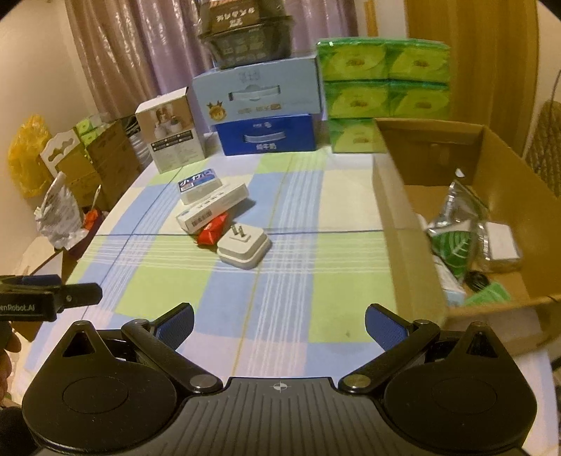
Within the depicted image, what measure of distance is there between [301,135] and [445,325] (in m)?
0.498

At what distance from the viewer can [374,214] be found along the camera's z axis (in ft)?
1.289

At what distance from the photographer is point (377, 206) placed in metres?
0.401

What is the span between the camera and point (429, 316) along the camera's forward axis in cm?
16.1

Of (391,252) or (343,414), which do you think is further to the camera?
(391,252)

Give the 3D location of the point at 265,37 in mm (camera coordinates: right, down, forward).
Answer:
(-27, -402, 397)

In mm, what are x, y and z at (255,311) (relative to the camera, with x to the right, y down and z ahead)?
(-29, 82, 309)

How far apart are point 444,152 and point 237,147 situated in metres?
0.449

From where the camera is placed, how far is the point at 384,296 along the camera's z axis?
0.955 ft

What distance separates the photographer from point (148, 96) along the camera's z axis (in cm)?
131.9

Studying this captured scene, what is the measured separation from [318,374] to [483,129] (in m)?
0.448

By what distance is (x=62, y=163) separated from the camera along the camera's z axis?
3.001 feet

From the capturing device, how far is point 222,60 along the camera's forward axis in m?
0.453

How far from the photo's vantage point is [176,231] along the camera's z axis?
448 millimetres

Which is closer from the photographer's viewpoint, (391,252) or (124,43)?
(391,252)

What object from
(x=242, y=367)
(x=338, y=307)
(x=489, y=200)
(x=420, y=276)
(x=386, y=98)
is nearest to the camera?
(x=420, y=276)

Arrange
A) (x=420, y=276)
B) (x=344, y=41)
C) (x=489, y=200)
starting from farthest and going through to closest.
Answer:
1. (x=344, y=41)
2. (x=489, y=200)
3. (x=420, y=276)

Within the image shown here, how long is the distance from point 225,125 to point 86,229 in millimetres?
836

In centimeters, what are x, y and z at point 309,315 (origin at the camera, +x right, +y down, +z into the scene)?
(3.5, 8.2, 29.3)

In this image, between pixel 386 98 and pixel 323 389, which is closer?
pixel 323 389

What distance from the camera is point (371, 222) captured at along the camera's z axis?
381 mm

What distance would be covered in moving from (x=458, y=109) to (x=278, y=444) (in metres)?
0.868

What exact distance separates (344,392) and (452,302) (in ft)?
0.577
